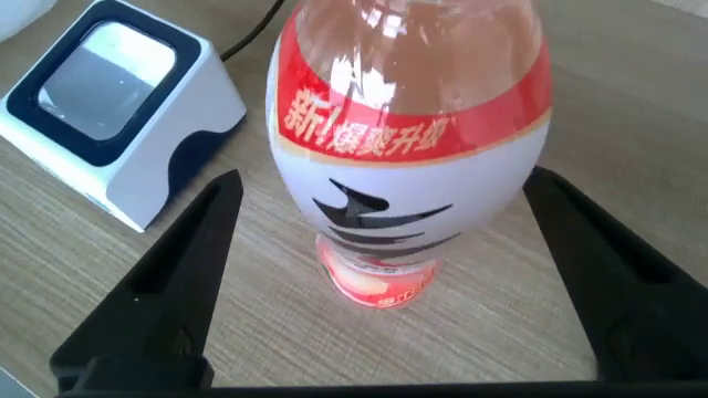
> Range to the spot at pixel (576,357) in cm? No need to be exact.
22
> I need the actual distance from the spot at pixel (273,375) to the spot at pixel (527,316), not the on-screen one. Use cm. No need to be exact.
16
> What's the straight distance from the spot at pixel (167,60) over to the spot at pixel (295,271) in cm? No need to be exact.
16
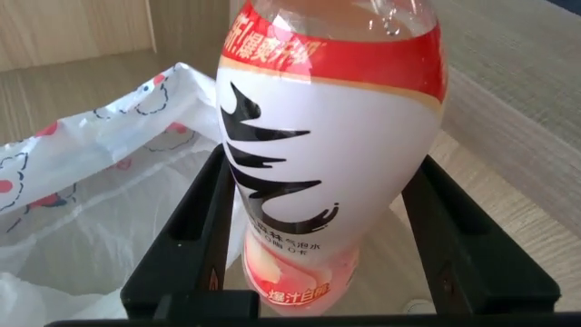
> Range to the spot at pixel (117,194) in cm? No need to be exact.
36
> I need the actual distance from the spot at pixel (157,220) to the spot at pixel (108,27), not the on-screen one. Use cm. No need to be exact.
37
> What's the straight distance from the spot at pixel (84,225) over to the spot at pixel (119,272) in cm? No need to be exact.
7
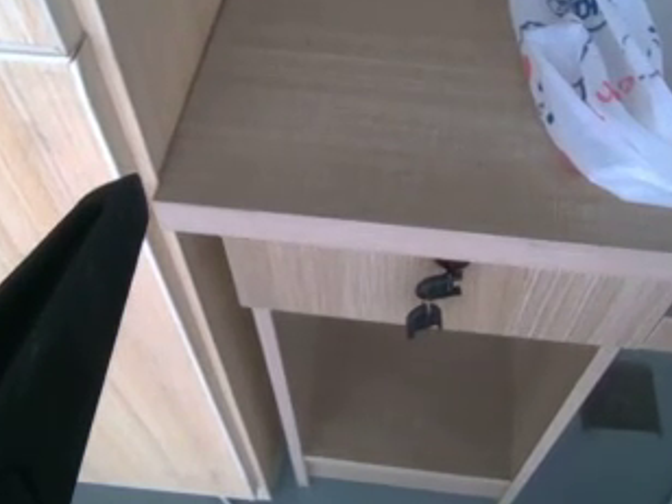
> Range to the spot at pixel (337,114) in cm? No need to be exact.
45
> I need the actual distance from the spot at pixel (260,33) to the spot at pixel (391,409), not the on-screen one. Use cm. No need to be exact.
58
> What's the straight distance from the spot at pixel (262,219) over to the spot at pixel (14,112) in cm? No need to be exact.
14
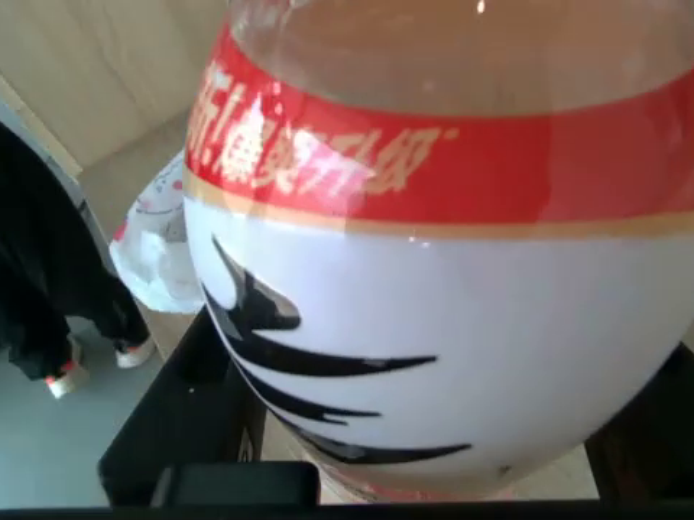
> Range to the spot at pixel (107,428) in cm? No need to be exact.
127
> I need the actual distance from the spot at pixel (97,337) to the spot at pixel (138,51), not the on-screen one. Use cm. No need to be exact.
105
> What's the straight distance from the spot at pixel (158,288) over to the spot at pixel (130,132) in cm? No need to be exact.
41
